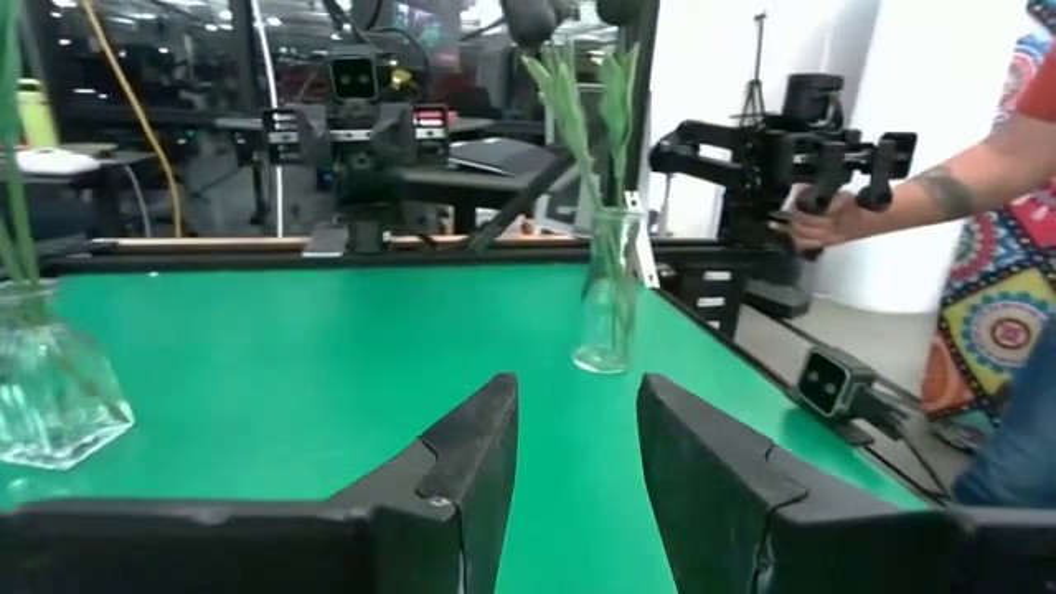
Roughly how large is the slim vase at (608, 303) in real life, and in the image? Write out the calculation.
Physical span ≈ 15.5 cm
Edges: (599, 371), (622, 207)
Span in pixels = sqrt((622 - 599)^2 + (371 - 207)^2) = 166 px
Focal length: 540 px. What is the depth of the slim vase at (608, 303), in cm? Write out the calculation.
Distance from the camera = focal length * physical span / span in pixels = 540 * 15.5 / 166 = 50.4 cm
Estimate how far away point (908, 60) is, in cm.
261.8
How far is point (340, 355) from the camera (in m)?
0.525
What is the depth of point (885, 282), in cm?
322.4
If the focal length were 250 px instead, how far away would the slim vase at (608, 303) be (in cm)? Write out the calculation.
Distance from the camera = focal length * physical span / span in pixels = 250 * 15.5 / 166 = 23.3 cm
